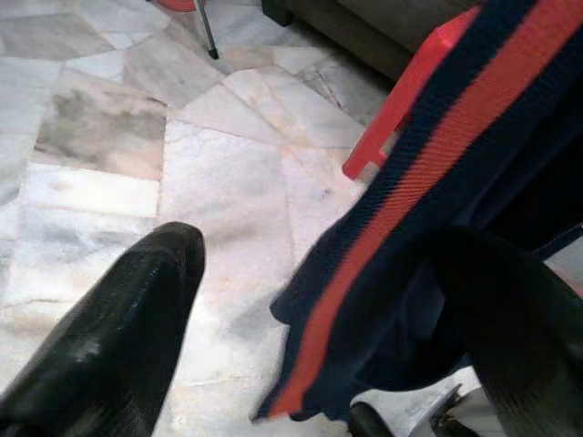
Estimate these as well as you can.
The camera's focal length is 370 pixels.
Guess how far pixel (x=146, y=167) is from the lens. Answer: roughly 923 mm
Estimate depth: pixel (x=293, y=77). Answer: roughly 1245 mm
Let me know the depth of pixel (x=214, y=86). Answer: roughly 1139 mm
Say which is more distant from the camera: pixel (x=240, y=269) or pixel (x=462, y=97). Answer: pixel (x=240, y=269)
